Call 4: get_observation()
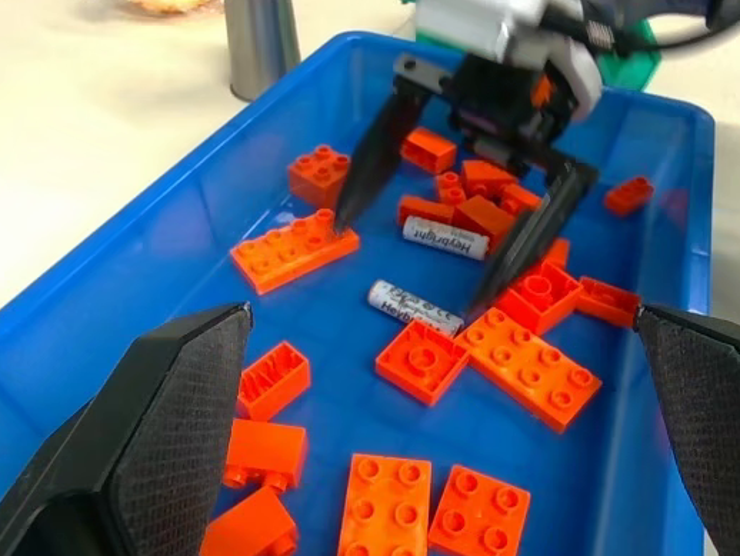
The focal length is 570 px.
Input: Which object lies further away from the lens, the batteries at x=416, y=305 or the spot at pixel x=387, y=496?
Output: Given the batteries at x=416, y=305 and the spot at pixel x=387, y=496, the farther one from the lens is the batteries at x=416, y=305.
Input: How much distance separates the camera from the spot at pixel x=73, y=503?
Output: Seen from the camera, the spot at pixel x=73, y=503 lies at a depth of 5.6 cm.
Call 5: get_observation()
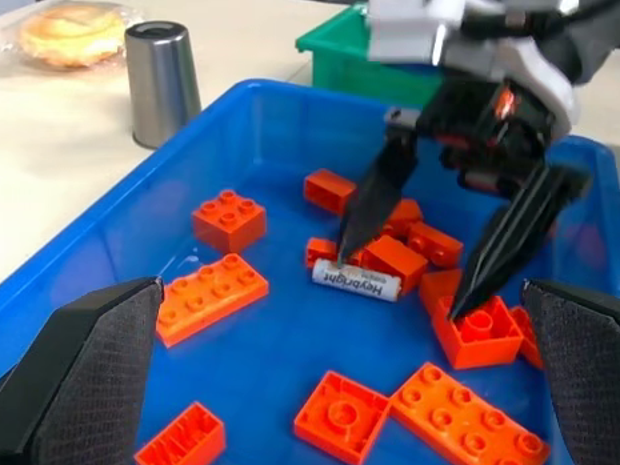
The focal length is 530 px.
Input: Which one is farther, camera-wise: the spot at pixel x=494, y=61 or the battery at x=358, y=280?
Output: Comparing the battery at x=358, y=280 and the spot at pixel x=494, y=61, the more distant object is the battery at x=358, y=280.
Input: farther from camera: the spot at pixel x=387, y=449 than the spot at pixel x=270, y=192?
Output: no
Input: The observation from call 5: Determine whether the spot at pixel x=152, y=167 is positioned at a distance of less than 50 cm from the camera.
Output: yes
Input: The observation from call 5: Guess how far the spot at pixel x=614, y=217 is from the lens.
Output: The estimated depth of the spot at pixel x=614, y=217 from the camera is 25.1 cm.
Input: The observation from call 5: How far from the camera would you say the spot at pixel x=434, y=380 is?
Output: Looking through the camera, the spot at pixel x=434, y=380 is about 22.6 cm away.
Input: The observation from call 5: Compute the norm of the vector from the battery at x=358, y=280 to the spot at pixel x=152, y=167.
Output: Between the battery at x=358, y=280 and the spot at pixel x=152, y=167, the distance is 12.0 cm.
